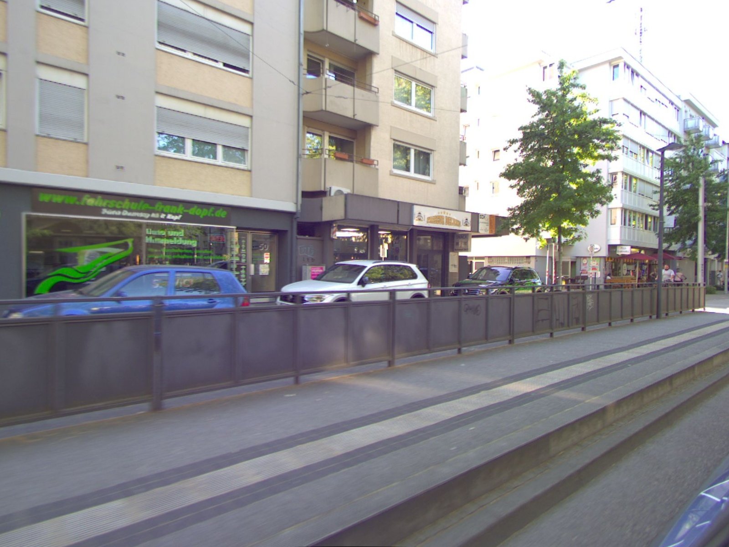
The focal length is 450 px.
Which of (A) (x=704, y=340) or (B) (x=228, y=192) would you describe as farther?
(B) (x=228, y=192)

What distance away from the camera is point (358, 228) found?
19319mm

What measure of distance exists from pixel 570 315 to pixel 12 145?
12.6 m

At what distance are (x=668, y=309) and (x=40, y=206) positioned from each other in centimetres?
1672

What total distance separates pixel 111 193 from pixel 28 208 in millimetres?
1876

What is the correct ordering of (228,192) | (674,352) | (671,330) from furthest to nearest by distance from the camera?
1. (228,192)
2. (671,330)
3. (674,352)

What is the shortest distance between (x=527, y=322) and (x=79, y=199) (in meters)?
10.7

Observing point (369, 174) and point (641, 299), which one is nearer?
point (641, 299)

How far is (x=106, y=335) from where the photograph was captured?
11.6 feet

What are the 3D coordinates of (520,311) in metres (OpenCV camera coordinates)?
(2.63, 0.61, 7.73)

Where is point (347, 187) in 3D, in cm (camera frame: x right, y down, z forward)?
(-61, -290, 1582)

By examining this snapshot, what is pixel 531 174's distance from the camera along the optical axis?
18.5 m

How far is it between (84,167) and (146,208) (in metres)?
1.68

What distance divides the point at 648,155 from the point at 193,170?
126 feet

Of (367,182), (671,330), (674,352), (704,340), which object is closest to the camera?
(674,352)

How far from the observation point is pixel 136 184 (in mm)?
11759

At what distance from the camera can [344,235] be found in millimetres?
23557

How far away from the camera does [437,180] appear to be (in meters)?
20.0

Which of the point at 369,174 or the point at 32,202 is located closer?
the point at 32,202

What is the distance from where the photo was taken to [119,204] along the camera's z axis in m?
11.7

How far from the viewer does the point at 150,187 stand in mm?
11973

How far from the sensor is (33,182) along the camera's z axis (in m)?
10.3

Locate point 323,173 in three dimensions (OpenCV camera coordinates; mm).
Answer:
(-1432, -3304, 15556)
